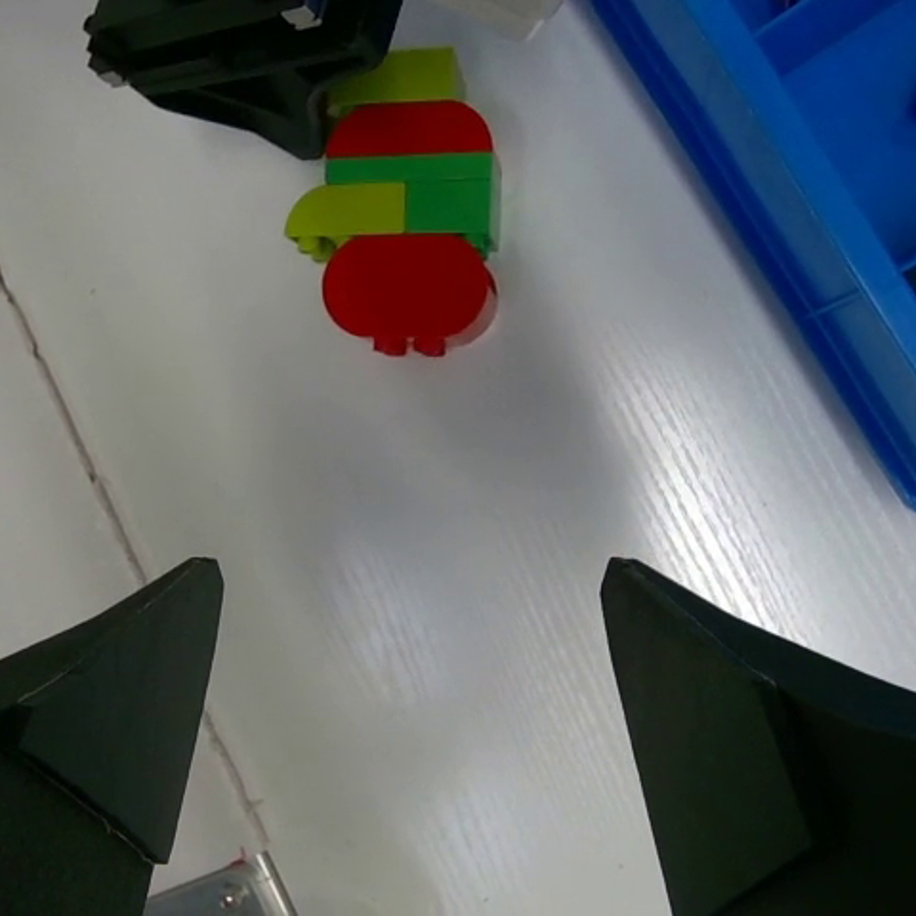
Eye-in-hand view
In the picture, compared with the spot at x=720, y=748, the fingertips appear higher.
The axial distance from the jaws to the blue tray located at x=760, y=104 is 12 cm.
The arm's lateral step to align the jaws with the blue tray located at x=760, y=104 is 9 cm right.
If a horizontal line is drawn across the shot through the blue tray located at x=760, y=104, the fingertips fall below it.
